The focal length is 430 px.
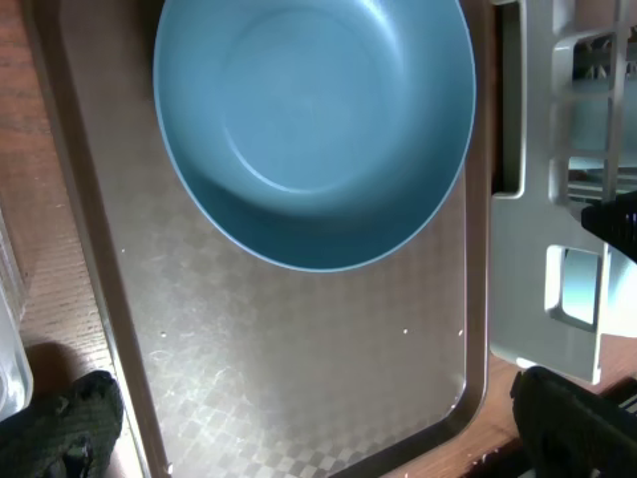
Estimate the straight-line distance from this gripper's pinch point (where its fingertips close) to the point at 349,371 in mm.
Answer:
262

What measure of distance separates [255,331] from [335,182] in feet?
0.385

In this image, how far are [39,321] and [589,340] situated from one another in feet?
1.255

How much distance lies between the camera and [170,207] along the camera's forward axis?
0.848 ft

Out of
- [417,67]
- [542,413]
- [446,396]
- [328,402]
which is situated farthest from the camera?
[446,396]

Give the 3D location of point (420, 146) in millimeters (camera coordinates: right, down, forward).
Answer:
(71, -65, 303)

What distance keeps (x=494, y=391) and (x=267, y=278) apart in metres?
0.289

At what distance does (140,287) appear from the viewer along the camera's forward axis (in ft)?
0.850

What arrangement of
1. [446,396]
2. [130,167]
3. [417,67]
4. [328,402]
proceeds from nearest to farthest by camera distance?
[130,167] → [417,67] → [328,402] → [446,396]

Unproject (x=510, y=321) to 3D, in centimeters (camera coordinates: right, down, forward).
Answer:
(17.6, 7.6, 39.7)

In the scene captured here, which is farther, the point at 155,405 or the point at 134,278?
the point at 155,405

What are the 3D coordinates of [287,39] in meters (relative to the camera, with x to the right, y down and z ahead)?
(-0.020, -0.124, 0.266)

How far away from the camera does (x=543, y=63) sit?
31.0cm

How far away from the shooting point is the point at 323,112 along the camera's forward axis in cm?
28.7

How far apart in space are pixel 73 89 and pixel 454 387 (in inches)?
15.14

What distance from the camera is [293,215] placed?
28.7 cm

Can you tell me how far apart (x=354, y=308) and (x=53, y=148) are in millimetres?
226

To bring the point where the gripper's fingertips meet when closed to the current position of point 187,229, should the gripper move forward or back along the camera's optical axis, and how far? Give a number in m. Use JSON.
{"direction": "forward", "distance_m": 0.171}

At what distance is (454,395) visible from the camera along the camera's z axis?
41.1 centimetres

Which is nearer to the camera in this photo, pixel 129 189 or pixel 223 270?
pixel 129 189

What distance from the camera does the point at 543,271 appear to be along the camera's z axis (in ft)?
1.159

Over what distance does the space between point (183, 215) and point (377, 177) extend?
0.443 feet

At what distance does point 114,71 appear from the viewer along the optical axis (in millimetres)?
231

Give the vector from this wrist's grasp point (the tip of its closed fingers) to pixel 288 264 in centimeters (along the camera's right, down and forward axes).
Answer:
(-1.5, -1.9, 15.0)

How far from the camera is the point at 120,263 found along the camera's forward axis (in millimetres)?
251

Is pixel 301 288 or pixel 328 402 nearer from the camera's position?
pixel 301 288

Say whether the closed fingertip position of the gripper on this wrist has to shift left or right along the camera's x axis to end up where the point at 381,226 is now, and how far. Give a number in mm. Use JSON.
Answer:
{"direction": "right", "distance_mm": 44}
